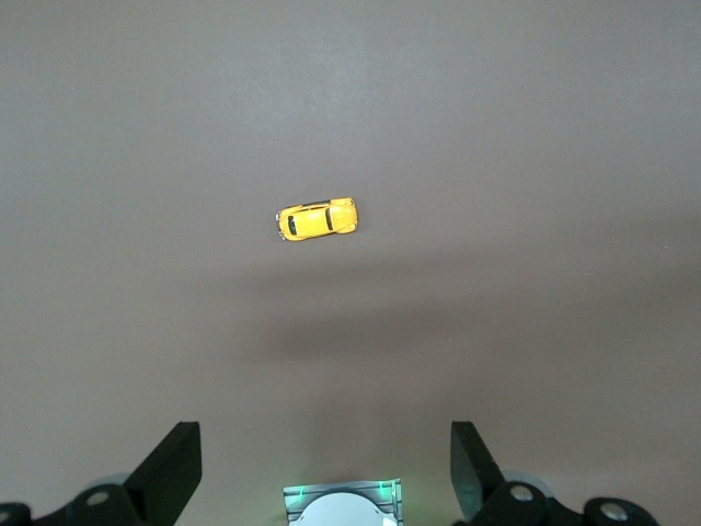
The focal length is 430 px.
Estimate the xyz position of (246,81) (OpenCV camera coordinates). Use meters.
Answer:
(-0.138, -0.240, 0.544)

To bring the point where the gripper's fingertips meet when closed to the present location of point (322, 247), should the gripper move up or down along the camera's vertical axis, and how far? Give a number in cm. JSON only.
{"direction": "up", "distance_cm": 9.1}

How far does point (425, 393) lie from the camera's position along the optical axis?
664 mm

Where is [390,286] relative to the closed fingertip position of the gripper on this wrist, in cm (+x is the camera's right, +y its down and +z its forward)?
(6.4, -3.5, 45.5)

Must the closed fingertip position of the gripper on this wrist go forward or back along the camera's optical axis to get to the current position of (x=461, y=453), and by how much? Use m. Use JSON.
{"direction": "back", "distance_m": 0.032}

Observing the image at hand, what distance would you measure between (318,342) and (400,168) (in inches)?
11.03

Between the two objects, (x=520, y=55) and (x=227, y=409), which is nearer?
(x=520, y=55)

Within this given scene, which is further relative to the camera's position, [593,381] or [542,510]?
[593,381]

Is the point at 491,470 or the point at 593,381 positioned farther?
the point at 593,381

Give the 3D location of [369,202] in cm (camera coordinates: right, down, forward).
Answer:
(2.2, -9.1, 58.8)

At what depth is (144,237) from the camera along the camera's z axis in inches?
23.32

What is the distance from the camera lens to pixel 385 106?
1.825ft

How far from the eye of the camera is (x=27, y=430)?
66.4 cm

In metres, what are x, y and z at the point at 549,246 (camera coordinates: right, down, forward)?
(0.281, -0.031, 0.609)

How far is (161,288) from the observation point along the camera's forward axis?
0.61 meters

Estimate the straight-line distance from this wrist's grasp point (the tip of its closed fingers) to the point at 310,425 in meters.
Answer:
0.55

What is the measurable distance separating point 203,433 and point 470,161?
579mm

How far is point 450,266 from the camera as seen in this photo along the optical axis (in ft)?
2.01

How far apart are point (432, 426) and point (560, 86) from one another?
20.89 inches

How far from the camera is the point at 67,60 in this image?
1.748 feet

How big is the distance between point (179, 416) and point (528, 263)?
58.3 centimetres

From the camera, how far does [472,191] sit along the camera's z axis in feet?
1.93

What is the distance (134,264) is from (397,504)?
1.880ft

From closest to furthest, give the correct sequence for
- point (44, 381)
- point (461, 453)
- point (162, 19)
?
1. point (461, 453)
2. point (162, 19)
3. point (44, 381)

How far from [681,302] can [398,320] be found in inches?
16.95

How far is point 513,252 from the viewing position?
610 mm

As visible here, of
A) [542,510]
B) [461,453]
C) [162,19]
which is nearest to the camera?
[542,510]
